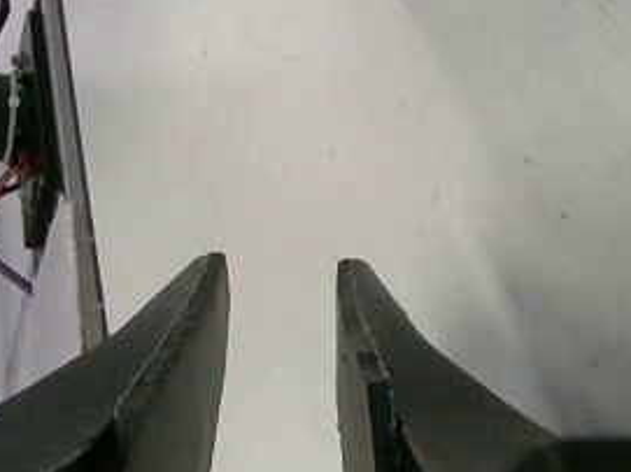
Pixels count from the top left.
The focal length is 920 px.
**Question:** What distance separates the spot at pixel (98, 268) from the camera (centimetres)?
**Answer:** About 46.4 cm

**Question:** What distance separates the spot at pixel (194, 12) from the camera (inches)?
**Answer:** About 13.1 in

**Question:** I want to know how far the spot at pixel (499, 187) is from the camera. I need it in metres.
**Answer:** About 0.163 m

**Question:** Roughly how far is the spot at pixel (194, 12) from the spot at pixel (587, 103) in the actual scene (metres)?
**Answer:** About 0.217 m

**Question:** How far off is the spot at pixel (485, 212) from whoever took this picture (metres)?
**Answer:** About 0.167 m

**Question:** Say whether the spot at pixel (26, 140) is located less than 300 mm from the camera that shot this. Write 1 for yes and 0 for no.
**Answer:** 0

